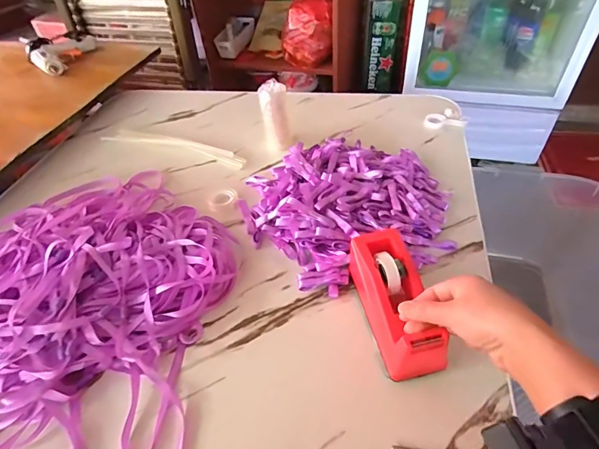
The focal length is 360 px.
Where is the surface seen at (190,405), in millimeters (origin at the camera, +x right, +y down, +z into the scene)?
(-112, 186, 374)

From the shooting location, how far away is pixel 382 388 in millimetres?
375

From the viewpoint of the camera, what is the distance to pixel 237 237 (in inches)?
20.83

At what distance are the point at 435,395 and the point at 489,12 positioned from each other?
1680mm

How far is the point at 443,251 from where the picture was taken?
1.584 feet

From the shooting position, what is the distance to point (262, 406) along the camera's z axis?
0.369m

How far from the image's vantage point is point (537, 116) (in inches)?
57.98

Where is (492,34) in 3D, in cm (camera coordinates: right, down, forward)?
(81.1, -79.8, 153.4)

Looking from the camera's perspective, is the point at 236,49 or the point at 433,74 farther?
the point at 236,49

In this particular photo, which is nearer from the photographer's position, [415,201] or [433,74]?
[415,201]

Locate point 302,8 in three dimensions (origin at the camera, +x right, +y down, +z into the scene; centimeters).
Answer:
(1.1, -87.4, 147.1)

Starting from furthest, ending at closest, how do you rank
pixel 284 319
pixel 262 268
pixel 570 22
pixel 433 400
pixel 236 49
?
pixel 236 49, pixel 570 22, pixel 262 268, pixel 284 319, pixel 433 400

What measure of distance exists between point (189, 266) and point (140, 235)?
0.095 meters

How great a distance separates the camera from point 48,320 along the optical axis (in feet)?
1.275

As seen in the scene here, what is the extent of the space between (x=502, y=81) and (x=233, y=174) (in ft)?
4.908

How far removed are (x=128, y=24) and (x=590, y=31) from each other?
181.7 centimetres

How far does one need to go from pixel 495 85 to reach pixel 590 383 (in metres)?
1.717

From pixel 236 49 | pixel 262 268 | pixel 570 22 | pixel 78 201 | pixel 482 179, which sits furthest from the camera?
pixel 236 49

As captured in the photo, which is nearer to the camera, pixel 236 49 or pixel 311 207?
pixel 311 207

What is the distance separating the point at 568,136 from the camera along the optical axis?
184.8 centimetres

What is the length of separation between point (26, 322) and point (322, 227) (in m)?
0.353

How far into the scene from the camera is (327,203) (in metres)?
0.499

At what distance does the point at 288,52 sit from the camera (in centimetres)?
158.6
